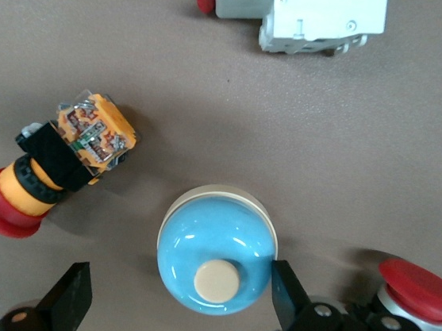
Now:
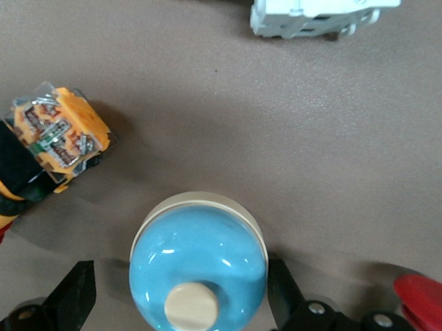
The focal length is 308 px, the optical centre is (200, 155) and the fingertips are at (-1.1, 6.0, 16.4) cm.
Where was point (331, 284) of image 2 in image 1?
[325, 268]
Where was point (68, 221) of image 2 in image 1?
[96, 209]
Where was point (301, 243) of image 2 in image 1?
[300, 231]
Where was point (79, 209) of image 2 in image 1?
[106, 200]
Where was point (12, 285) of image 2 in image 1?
[43, 267]
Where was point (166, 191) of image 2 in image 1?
[183, 184]
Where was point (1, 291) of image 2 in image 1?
[33, 272]
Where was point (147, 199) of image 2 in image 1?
[167, 191]
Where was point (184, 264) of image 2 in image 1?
[207, 245]
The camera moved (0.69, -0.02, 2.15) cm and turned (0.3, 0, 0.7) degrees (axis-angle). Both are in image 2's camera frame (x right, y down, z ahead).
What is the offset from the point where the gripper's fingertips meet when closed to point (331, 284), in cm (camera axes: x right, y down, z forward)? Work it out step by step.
Match in image 1: (325, 268)
Lens distortion: small
Without the rotation = (325, 268) rotated by (-0.3, 0, -0.7) degrees = (327, 268)
Parallax in y = 268 - 284 = -16 px
Pixels from centre = 268 - 155 = 113 px
Depth = (focal length * move down - pixels from centre * move ahead) / parallax = (308 * (-0.02) - 113 * 2.15) / (-16) = (-6.16 - 242.95) / (-16) = -249.11 / (-16) = 15.6 cm
Right of the camera = (x - centre x) * depth / focal length = (331 - 200) * 15.6 / 308 = 6.6 cm
Down from the camera = (y - centre y) * depth / focal length = (284 - 155) * 15.6 / 308 = 6.5 cm
From the fingertips = (right, down, depth) - fingertips = (6.6, 6.5, 15.6) - (-1.1, 6.0, 16.4) = (7.7, 0.5, -0.8) cm
If I closed now, would that point be between the fingertips? no
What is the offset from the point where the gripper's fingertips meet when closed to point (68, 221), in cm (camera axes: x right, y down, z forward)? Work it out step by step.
Match in image 1: (96, 209)
Lens distortion: small
Without the rotation = (96, 209) rotated by (-0.3, 0, -0.7) degrees = (97, 212)
Parallax in x = 97 - 68 = 29 px
Pixels from centre = 97 - 200 = -103 px
Depth = (focal length * move right - pixels from centre * move ahead) / parallax = (308 * 0.69 - (-103) * 2.15) / 29 = (212.52 - (-221.45)) / 29 = 433.97 / 29 = 15.0 cm
Right of the camera = (x - centre x) * depth / focal length = (68 - 200) * 15.0 / 308 = -6.4 cm
Down from the camera = (y - centre y) * depth / focal length = (221 - 155) * 15.0 / 308 = 3.2 cm
From the fingertips = (right, down, depth) - fingertips = (-6.4, 3.2, 15.0) - (-1.1, 6.0, 16.4) = (-5.3, -2.8, -1.4) cm
If I closed now, would that point be between the fingertips? no
